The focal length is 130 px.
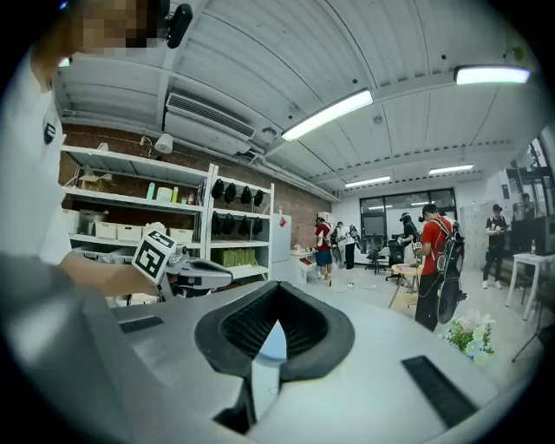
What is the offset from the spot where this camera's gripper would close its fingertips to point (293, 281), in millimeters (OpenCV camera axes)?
(345, 1343, 2582)

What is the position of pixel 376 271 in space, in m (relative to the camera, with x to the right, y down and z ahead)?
(3.054, 1.695, 3.357)

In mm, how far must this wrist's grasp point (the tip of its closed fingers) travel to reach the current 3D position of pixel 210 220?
1608

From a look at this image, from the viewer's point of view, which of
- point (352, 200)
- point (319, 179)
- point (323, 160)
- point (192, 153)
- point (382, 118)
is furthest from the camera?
point (352, 200)

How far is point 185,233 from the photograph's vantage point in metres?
1.310

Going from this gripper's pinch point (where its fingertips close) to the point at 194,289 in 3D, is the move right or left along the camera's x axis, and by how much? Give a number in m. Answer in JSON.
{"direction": "left", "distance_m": 0.158}

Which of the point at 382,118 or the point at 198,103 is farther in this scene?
the point at 382,118

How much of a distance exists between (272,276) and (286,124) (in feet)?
8.417

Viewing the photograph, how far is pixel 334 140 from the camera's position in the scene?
2.205 m

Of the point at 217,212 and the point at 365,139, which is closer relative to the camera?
the point at 217,212

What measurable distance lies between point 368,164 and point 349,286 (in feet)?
9.595

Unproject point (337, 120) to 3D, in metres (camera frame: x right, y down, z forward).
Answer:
(0.942, -1.530, 1.703)

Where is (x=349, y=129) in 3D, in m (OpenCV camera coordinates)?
(1.233, -1.501, 1.859)

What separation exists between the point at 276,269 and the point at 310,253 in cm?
114.5

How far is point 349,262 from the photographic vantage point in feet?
12.498

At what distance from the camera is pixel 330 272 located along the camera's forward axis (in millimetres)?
3038

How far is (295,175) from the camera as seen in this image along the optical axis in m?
3.131

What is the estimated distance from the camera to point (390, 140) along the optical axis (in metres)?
1.842

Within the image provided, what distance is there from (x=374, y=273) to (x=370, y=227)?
197.8cm

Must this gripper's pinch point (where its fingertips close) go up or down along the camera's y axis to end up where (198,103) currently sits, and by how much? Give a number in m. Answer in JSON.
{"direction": "up", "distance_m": 1.490}

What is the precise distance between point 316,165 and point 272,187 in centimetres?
173.6

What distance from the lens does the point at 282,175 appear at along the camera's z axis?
303.7cm

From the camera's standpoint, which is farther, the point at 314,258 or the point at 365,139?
the point at 314,258

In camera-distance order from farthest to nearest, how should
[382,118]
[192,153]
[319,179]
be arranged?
[319,179], [192,153], [382,118]

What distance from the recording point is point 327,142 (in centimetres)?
231.2

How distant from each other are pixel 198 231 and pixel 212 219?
2.066 feet

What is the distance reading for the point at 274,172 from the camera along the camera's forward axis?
9.336 feet
